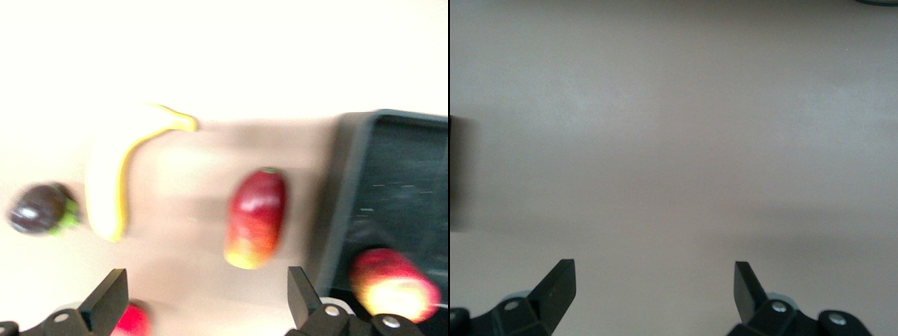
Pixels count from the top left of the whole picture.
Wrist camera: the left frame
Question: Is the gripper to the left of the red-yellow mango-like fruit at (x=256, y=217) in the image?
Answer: Yes.

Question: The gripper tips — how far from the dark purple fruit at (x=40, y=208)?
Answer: Measured at the fingertips, my distance to the dark purple fruit at (x=40, y=208) is 9.9in.

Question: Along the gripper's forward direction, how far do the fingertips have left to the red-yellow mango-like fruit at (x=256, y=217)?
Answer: Along the gripper's pointing direction, the red-yellow mango-like fruit at (x=256, y=217) lies ahead of the fingertips by 4.4in.

